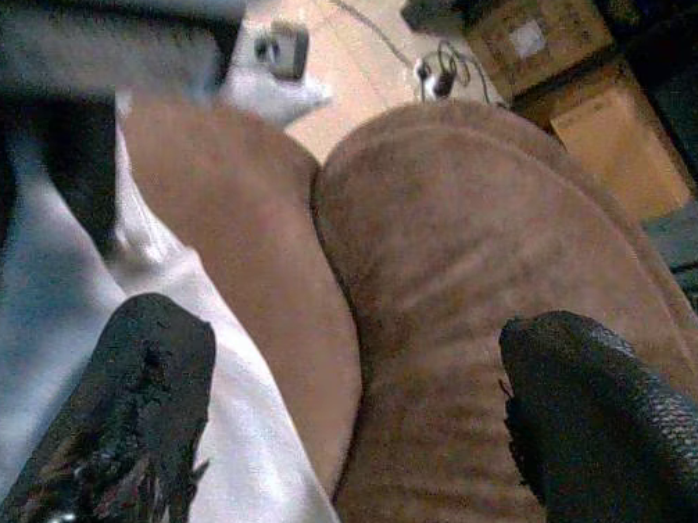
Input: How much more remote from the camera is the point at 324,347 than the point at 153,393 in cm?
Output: My estimate is 59.9 cm.
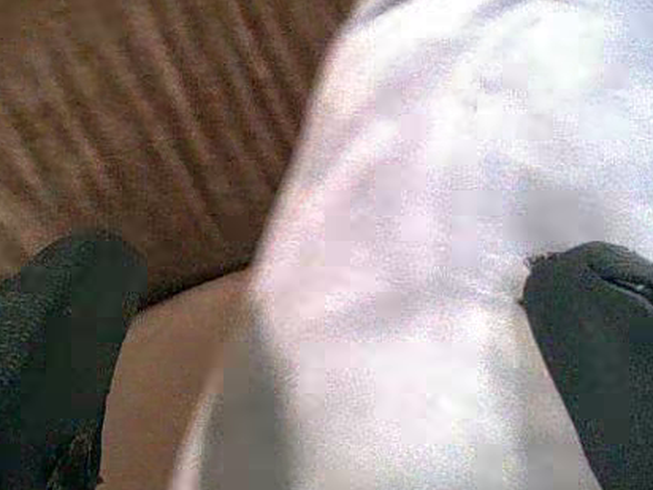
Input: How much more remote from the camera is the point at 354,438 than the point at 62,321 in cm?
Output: My estimate is 4.1 cm.
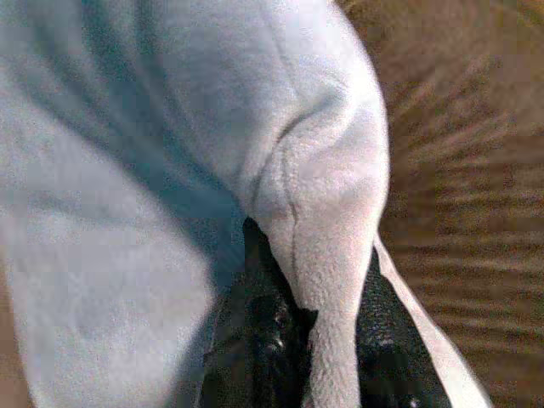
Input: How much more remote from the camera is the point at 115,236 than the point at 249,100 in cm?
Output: My estimate is 3.4 cm.
